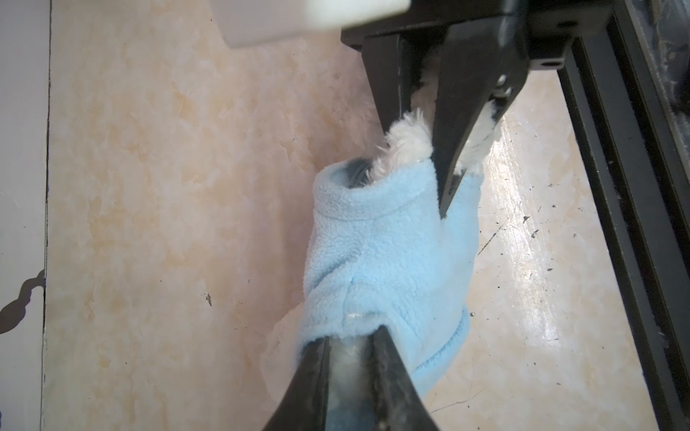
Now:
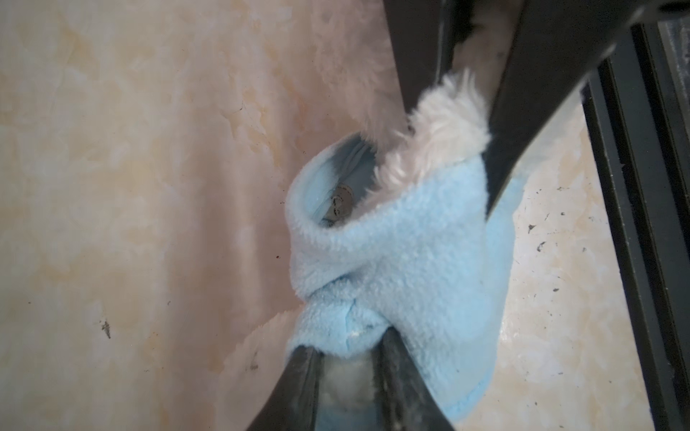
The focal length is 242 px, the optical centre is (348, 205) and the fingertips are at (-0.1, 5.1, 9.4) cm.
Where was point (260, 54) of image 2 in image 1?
[306, 98]
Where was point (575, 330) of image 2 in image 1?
[568, 303]
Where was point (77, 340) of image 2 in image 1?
[191, 307]
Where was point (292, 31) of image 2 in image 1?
[329, 78]
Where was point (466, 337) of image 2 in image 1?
[435, 287]
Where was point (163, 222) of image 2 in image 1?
[243, 224]
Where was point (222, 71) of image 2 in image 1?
[279, 113]
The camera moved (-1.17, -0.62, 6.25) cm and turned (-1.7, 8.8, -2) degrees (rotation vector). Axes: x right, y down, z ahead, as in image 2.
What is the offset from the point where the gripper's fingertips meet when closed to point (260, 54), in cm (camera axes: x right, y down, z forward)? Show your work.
In image 1: (306, 98)
Lens distortion: small
Without the rotation = (306, 98) rotated by (1.7, -8.8, 2) degrees = (270, 83)
Parallax in y = 83 - 54 = 29 px
Pixels from centre = 83 - 205 = -122 px
Depth = (focal length * move down - pixels from centre * move ahead) / parallax = (242 * (-0.62) - (-122) * 6.25) / 29 = (-150.04 - (-762.5)) / 29 = 612.46 / 29 = 21.1 cm
Right of the camera ≈ -7.7 cm
Down from the camera ≈ -12.3 cm
From the fingertips = (right, down, depth) - fingertips = (-7.7, -12.3, 21.1) - (-0.1, 5.1, 9.4) = (-7.6, -17.4, 11.7) cm
Between the fingers? no
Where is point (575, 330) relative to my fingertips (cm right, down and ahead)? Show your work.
In image 1: (568, 303)
Lens distortion: small
Without the rotation = (568, 303) rotated by (1.7, -8.8, 2) degrees = (503, 290)
Parallax in x = 503 - 575 = -72 px
Pixels from centre = 503 - 348 = 155 px
Depth = (focal length * move right - pixels from centre * move ahead) / parallax = (242 * (-1.17) - 155 * 6.25) / (-72) = (-283.14 - 968.75) / (-72) = -1251.89 / (-72) = 17.4 cm
Right of the camera ≈ 16.3 cm
Down from the camera ≈ 8.5 cm
From the fingertips = (right, down, depth) - fingertips = (16.3, 8.5, 17.4) - (-0.1, 5.1, 9.4) = (16.4, 3.4, 8.0) cm
Between the fingers? no
